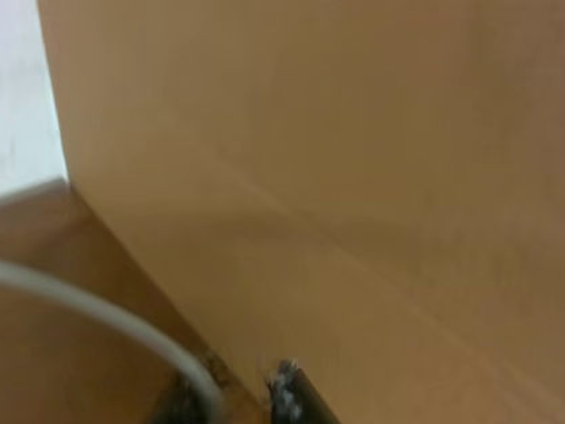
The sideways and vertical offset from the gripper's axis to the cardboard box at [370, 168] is 5.4 cm to the right and 2.6 cm up.
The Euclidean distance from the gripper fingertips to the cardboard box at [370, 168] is 11.3 cm.
